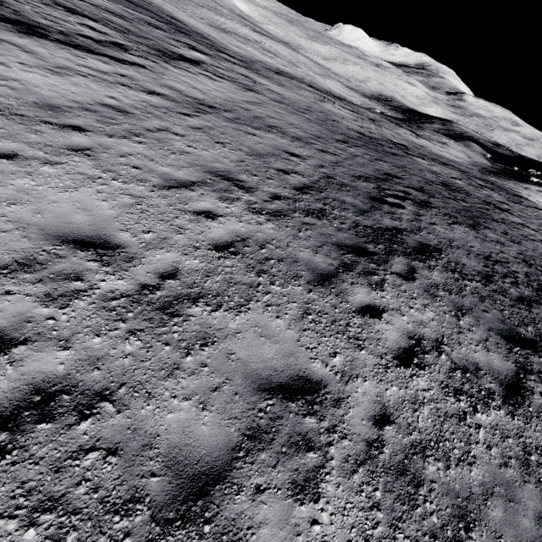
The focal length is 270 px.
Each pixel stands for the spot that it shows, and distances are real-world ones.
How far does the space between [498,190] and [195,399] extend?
2489 cm

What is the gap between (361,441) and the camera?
12.5ft

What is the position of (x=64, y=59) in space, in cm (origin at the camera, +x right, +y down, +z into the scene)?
(-699, -716, 919)

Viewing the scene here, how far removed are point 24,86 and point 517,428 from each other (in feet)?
44.2

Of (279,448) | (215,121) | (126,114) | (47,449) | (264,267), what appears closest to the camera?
(47,449)

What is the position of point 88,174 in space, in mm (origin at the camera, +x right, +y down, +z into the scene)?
(-3859, -2050, 5730)

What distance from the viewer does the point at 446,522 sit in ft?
11.1

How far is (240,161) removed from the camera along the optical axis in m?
8.60

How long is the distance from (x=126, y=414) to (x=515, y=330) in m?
8.26

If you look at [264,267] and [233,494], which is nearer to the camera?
[233,494]

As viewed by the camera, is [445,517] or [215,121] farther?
[215,121]

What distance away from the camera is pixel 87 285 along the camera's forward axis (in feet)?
13.6

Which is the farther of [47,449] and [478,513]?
[478,513]

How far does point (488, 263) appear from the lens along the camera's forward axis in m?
8.98

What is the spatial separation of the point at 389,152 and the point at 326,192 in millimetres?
10438

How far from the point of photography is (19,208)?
4.61 m

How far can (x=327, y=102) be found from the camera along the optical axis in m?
22.6

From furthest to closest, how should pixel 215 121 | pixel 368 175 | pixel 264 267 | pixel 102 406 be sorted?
pixel 368 175 > pixel 215 121 > pixel 264 267 > pixel 102 406

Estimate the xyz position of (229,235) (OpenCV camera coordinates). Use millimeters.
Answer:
(-924, -793, 5973)

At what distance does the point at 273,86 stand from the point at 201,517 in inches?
865

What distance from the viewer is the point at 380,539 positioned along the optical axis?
3121 mm

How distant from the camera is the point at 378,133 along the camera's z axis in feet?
69.2

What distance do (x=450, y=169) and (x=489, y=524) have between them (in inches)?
845
